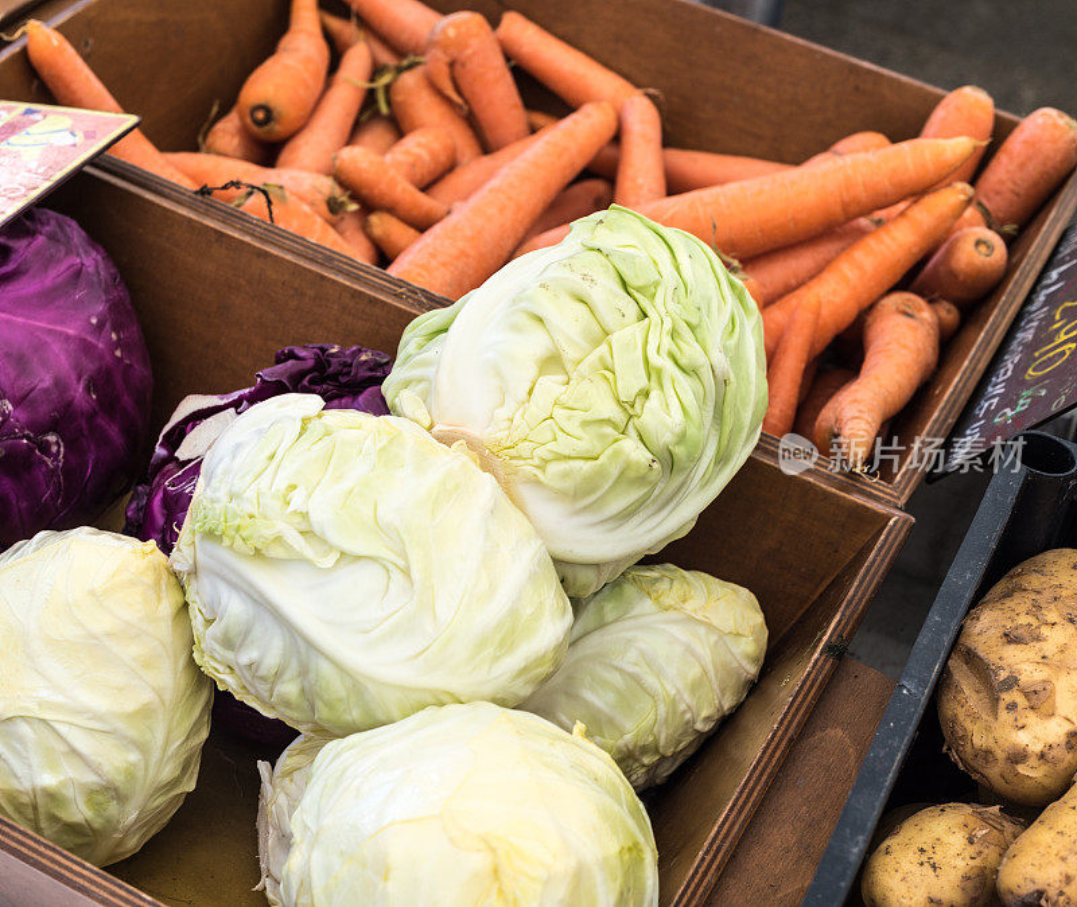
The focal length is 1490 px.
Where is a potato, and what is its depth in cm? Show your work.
Location: (940, 857)
Opposite edges: (860, 888), (1023, 825)
Size in pixels = √((1023 − 860)² + (888 − 825)²) = 175 px
True size ≈ 7.2 cm
Distance from the camera = focal length × true size / size in pixels = 1490 × 7.2 / 175 = 61.3 cm
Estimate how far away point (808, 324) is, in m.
0.973
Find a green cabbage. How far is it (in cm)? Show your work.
Location: (361, 572)
Opposite edges: (191, 505), (566, 647)
Size in pixels = √((566 − 191)² + (647 − 505)²) = 401 px
True size ≈ 16.6 cm
Distance from the camera = focal length × true size / size in pixels = 1490 × 16.6 / 401 = 61.7 cm
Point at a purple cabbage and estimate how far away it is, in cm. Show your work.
Location: (218, 411)
Opposite edges: (127, 510), (377, 351)
Size in pixels = √((377 − 127)² + (510 − 351)²) = 296 px
True size ≈ 15.3 cm
Distance from the camera = focal length × true size / size in pixels = 1490 × 15.3 / 296 = 77.0 cm
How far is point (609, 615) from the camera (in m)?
0.722
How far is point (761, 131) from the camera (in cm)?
114.2
